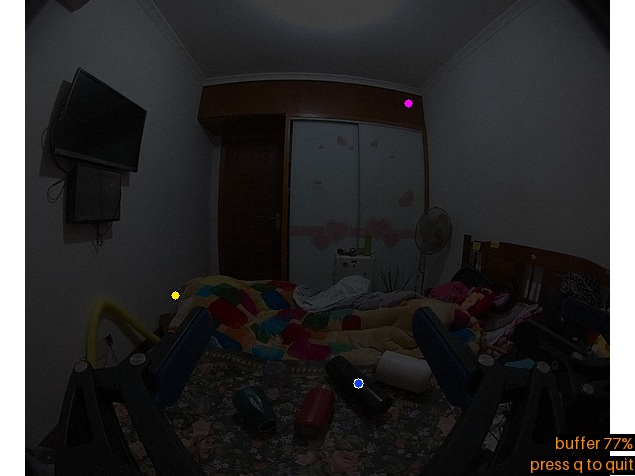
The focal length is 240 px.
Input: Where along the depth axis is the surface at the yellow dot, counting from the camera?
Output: around 183.0 cm
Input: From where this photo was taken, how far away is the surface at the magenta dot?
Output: around 222.3 cm
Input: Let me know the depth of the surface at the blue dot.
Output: around 42.6 cm
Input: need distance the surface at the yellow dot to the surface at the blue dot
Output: around 196.6 cm
